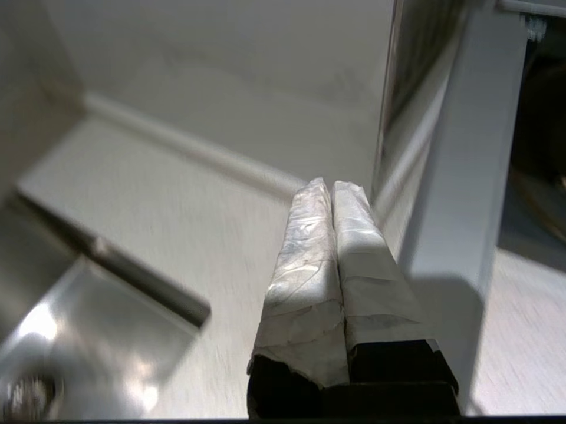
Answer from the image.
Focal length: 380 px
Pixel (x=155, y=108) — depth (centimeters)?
52.7 centimeters
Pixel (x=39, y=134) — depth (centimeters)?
64.3 centimeters
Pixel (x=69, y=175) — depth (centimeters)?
58.8 centimeters
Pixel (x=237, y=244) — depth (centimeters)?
48.7 centimeters
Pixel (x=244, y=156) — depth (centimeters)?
50.1 centimeters
